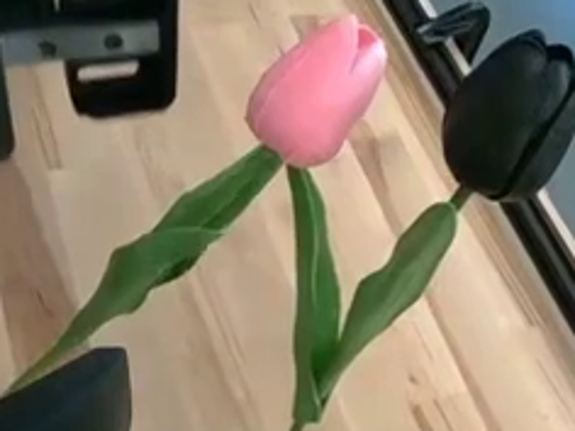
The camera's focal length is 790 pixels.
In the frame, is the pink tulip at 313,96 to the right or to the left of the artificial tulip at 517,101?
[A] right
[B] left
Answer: [B] left
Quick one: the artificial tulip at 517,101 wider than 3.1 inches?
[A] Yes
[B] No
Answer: [B] No
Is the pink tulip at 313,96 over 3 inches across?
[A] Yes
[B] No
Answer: [B] No
